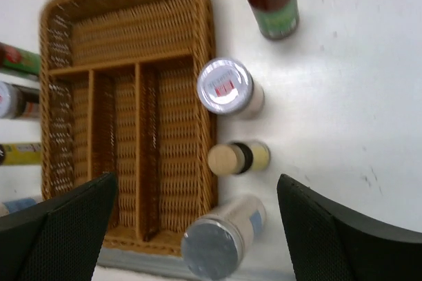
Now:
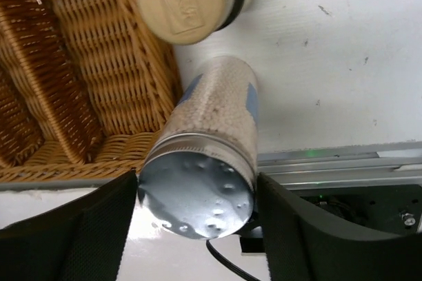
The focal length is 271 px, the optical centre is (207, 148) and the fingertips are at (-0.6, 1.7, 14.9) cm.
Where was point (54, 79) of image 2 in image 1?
[146, 186]
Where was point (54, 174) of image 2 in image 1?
[118, 245]
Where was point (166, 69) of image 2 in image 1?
[211, 193]
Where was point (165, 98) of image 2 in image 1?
[207, 209]
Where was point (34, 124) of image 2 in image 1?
[117, 212]
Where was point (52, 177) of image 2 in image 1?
[116, 246]
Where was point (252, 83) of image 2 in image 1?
[259, 211]
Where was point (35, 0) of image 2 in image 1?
[153, 144]
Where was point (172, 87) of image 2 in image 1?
[212, 205]
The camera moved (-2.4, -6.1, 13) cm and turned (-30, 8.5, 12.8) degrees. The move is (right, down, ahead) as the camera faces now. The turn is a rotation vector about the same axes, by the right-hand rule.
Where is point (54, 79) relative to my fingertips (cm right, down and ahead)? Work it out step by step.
In image 1: (146, 186)
Lens distortion: small
Without the rotation = (146, 186) rotated by (30, -8.5, -12.8) degrees = (91, 57)
Parallax in x = 91 - 54 = 37 px
Pixels from centre = 91 - 207 = -116 px
Depth = (focal length * move right - pixels from centre * move ahead) / parallax = (271 * (-2.4) - (-116) * 13) / 37 = (-650.4 - (-1508)) / 37 = 857.6 / 37 = 23.2 cm
Right of the camera: about -13.3 cm
Down from the camera: about -5.9 cm
From the fingertips = (right, down, depth) - fingertips = (-13.3, -5.9, 23.2) - (-0.6, 1.7, 14.9) = (-12.7, -7.6, 8.3) cm
Between the fingers? no
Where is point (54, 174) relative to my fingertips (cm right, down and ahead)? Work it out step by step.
In image 1: (118, 245)
Lens distortion: small
Without the rotation = (118, 245) rotated by (30, -8.5, -12.8) degrees = (86, 123)
Parallax in y = 123 - 174 = -51 px
Pixels from centre = 123 - 148 = -25 px
Depth = (focal length * move down - pixels from centre * move ahead) / parallax = (271 * (-6.1) - (-25) * 13) / (-51) = (-1653.1 - (-325)) / (-51) = -1328.1 / (-51) = 26.0 cm
Right of the camera: about -15.0 cm
Down from the camera: about 2.6 cm
From the fingertips = (right, down, depth) - fingertips = (-15.0, 2.6, 26.0) - (-0.6, 1.7, 14.9) = (-14.4, 0.9, 11.1) cm
Between the fingers? no
